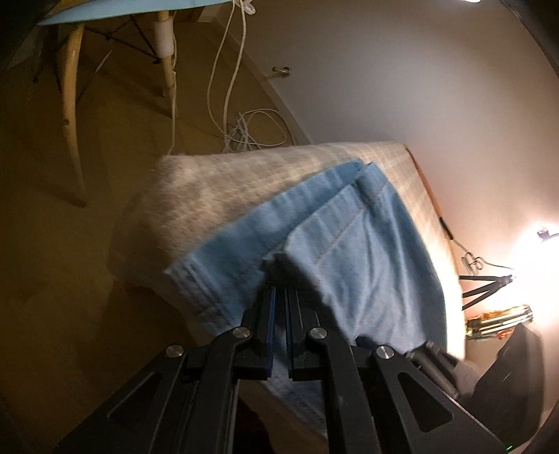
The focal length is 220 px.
What is the distance between the camera and the pale checked blanket at [217, 188]? Don't guess: give "n/a" if it isn't shown. About 14.2 cm.
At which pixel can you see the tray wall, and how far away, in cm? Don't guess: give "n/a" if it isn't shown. n/a
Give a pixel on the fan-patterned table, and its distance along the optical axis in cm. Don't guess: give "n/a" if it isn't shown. n/a
Could you tell me how far apart pixel [437, 379] and pixel [296, 404] really are? About 12.7 cm.
